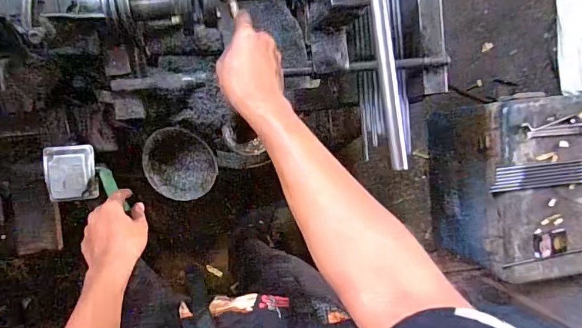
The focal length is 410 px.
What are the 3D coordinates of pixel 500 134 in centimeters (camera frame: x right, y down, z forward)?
(54.2, -7.8, 111.1)

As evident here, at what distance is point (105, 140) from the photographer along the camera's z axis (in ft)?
2.171

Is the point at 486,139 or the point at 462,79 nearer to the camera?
the point at 486,139

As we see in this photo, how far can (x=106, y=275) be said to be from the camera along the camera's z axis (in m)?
0.450

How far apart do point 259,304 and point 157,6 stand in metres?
0.416

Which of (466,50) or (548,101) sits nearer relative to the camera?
(548,101)

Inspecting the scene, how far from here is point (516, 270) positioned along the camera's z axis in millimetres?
1144

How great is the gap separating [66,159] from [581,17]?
5.254 ft

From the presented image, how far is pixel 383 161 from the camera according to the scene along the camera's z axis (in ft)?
4.914

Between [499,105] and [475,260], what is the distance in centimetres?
47.3

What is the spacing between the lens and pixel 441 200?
1.425 m

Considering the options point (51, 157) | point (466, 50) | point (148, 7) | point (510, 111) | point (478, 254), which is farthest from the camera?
point (466, 50)

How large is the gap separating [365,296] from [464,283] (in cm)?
123.1

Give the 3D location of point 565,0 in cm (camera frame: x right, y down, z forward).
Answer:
(96.6, -57.7, 151.5)

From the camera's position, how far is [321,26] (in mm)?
610

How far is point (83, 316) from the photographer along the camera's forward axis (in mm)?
411

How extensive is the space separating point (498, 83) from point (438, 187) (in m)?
0.443

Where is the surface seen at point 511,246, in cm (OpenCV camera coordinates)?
(57.7, 21.8, 112.5)

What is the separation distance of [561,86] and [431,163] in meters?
0.599

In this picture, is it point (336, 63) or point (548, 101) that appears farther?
point (548, 101)

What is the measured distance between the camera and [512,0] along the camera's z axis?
1534mm

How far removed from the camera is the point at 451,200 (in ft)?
4.482

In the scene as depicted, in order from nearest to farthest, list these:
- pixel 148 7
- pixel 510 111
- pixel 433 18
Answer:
pixel 148 7
pixel 433 18
pixel 510 111
